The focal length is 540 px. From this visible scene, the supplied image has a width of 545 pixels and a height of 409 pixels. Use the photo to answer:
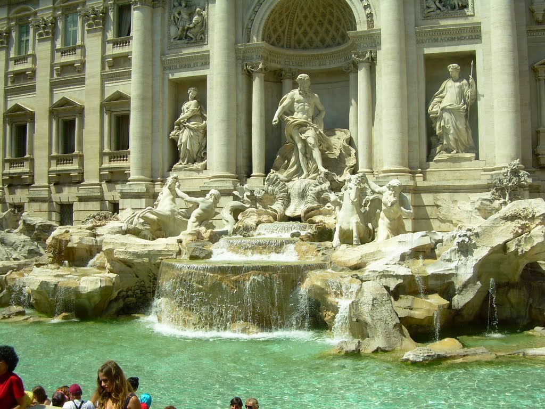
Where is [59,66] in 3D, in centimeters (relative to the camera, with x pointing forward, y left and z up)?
(2156, 845, 547)

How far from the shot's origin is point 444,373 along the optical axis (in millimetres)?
7891

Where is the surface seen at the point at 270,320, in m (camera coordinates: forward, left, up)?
(10.91, 0.05, -2.34)

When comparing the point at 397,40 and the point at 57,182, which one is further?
the point at 57,182

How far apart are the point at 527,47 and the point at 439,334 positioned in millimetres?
10012

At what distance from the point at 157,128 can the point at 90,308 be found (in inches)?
325

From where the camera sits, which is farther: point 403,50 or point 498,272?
point 403,50

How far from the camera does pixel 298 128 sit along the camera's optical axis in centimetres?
1706

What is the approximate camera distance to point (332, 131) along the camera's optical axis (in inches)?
705

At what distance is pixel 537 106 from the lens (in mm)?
15688

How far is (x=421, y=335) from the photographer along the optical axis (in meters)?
9.86

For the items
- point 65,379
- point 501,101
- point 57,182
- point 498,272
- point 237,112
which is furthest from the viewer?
point 57,182

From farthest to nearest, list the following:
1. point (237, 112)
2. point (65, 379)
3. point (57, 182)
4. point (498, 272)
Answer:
point (57, 182) > point (237, 112) > point (498, 272) > point (65, 379)

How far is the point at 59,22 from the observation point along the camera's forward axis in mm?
21781

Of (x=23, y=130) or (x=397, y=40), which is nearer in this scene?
(x=397, y=40)

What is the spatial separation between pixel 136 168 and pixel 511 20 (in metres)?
12.5

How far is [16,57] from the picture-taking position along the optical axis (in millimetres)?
22781

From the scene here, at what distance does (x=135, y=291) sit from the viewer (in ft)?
43.6

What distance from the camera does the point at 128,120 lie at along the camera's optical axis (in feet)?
67.7

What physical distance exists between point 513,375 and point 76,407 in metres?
5.97

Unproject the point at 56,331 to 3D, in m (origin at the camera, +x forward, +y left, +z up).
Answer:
(11.23, 4.47, -2.63)

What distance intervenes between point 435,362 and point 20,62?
21.2 metres

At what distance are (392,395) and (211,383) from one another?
252cm
